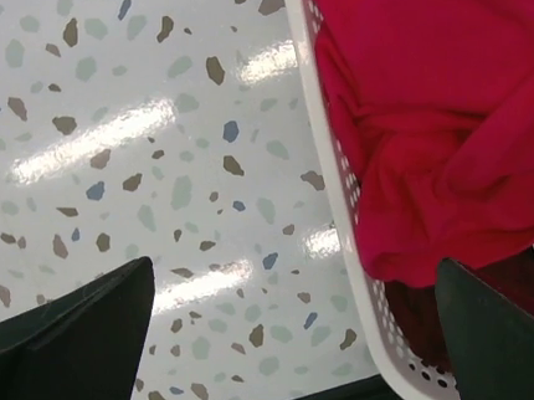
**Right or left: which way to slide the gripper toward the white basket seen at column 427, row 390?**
Pretty sure it's right.

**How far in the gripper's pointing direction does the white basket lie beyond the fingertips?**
Approximately 1.1 inches.

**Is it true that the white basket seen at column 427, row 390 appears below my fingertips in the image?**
Yes.

